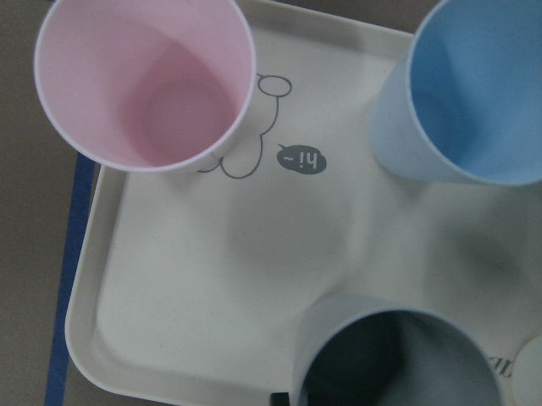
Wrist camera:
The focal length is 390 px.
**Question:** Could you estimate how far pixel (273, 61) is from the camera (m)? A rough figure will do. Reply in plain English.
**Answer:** Maybe 0.22 m.

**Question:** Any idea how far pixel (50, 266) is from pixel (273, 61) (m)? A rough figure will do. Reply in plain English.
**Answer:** Roughly 0.17 m.

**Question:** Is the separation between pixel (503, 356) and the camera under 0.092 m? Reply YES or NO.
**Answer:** NO

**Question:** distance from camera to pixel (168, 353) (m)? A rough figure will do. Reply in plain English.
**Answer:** Around 0.22 m.

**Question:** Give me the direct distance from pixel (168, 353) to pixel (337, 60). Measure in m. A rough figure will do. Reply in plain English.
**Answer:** Straight line: 0.19 m.

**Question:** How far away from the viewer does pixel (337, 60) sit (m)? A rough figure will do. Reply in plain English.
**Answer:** Pixel (337, 60) sits about 0.23 m away.

